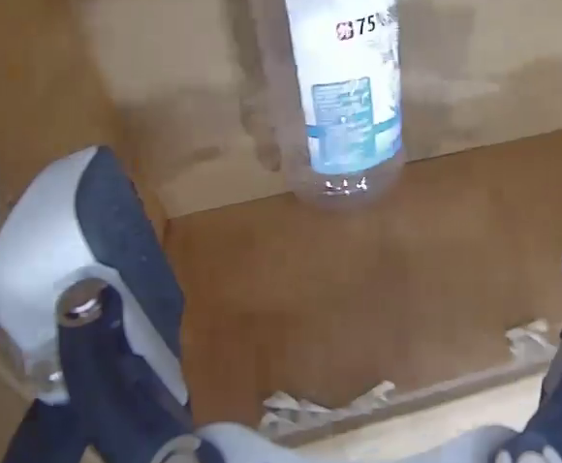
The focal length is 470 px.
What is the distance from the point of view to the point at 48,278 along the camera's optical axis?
0.314 feet

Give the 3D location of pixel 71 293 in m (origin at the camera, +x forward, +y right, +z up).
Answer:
(0.092, -0.037, -0.011)

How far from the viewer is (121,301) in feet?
0.301

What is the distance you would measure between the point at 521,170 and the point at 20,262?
0.248m

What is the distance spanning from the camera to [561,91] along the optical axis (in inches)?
9.98

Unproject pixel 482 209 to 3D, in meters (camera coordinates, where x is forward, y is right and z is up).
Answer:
(0.237, 0.107, 0.010)

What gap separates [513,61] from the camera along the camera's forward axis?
241 mm

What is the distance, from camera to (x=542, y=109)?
26.1 cm

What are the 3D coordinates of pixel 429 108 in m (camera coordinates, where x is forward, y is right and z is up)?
(0.257, 0.086, 0.072)

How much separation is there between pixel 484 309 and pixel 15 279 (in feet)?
0.565

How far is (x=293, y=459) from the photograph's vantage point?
66 mm

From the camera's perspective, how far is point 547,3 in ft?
0.724

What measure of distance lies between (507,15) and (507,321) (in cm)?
16.3

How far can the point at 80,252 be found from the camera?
9.6cm

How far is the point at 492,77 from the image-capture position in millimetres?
247
